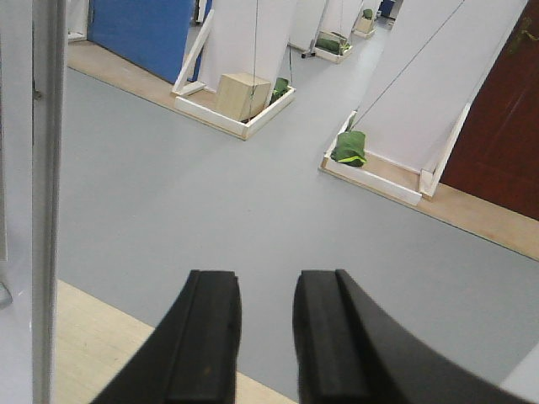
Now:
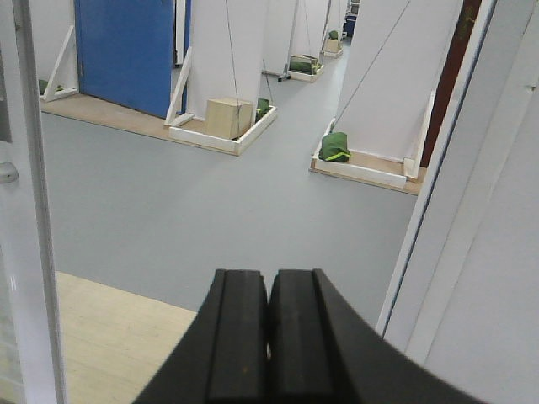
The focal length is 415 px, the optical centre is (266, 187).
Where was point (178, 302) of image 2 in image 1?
[147, 318]
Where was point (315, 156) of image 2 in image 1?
[327, 155]
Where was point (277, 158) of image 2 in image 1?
[286, 149]
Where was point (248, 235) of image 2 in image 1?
[240, 241]
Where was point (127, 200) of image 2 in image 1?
[115, 178]
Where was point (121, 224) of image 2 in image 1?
[102, 207]
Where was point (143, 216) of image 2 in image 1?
[129, 201]
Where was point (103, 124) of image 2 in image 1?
[105, 81]
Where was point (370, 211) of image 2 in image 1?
[377, 230]
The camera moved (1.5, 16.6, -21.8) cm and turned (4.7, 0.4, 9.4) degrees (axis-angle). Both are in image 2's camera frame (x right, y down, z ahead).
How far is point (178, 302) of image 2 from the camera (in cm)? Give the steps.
Same point in image 1: (147, 318)
Lens distortion: small
Corrected for the turn = (147, 318) rotated by (-4.7, -0.4, -9.4) degrees = (167, 375)
Parallax in y = 375 - 302 = 73 px
Pixels from centre = 375 - 187 = 188 px
Depth = (focal length * move down - pixels from centre * move ahead) / parallax = (415 * 16.6 - 188 * (-21.8)) / 73 = (6889 - (-4098.4)) / 73 = 10987.4 / 73 = 150.5 cm
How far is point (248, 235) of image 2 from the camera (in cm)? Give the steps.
Same point in image 1: (240, 241)
Lens distortion: small
Corrected for the turn = (240, 241) rotated by (-4.7, -0.4, -9.4) degrees = (249, 280)
Parallax in y = 280 - 235 = 45 px
Pixels from centre = 280 - 187 = 93 px
Depth = (focal length * move down - pixels from centre * move ahead) / parallax = (415 * 16.6 - 93 * (-21.8)) / 45 = (6889 - (-2027.4)) / 45 = 8916.4 / 45 = 198.1 cm
